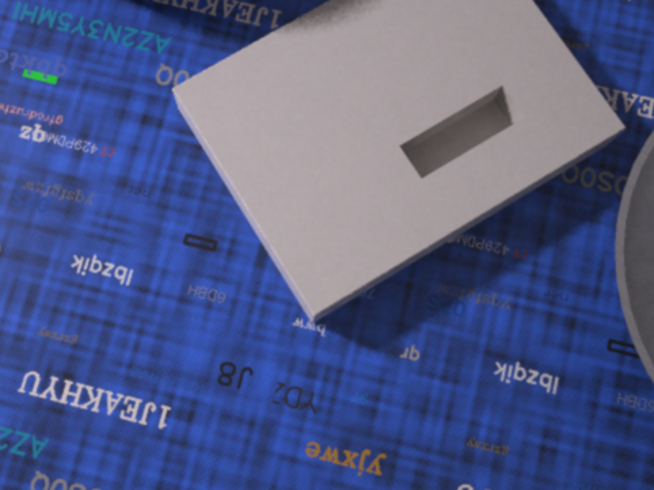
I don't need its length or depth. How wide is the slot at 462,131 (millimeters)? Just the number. 16
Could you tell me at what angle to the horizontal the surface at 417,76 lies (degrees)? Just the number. 0
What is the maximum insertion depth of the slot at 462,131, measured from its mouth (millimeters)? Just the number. 13
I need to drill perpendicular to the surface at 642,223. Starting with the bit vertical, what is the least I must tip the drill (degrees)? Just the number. 47
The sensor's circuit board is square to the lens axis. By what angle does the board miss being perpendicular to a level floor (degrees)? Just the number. 75
